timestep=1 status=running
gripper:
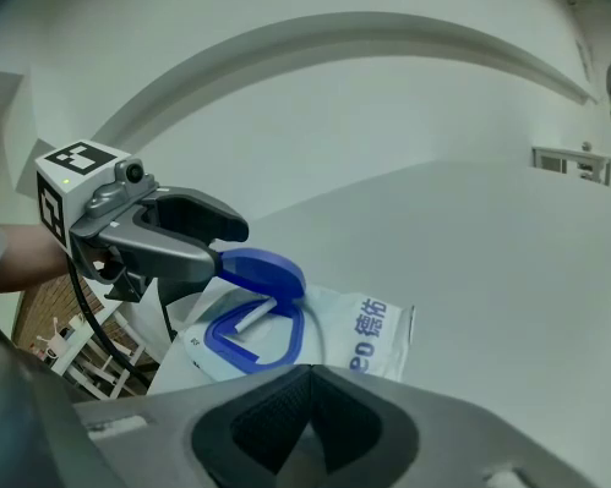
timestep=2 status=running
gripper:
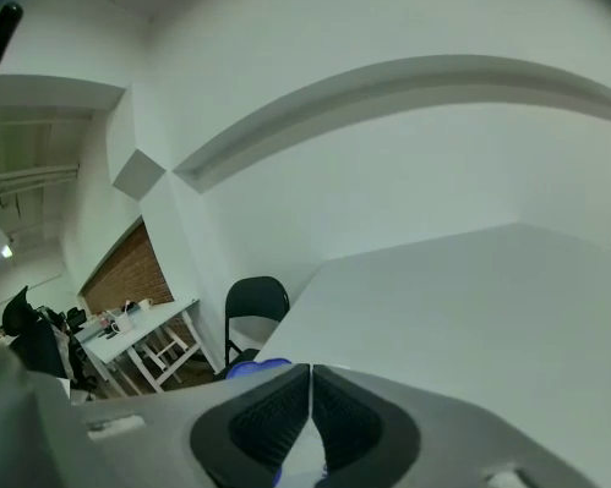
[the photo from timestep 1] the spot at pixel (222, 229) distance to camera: 0.180 m
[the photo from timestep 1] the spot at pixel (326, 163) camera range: 0.792 m
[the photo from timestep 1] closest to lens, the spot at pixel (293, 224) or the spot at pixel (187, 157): The spot at pixel (293, 224)
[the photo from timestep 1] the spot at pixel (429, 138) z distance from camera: 0.768 m
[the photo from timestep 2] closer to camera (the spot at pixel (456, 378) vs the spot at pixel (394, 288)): The spot at pixel (456, 378)
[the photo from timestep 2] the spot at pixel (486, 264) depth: 0.359 m
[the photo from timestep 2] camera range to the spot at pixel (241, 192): 0.927 m
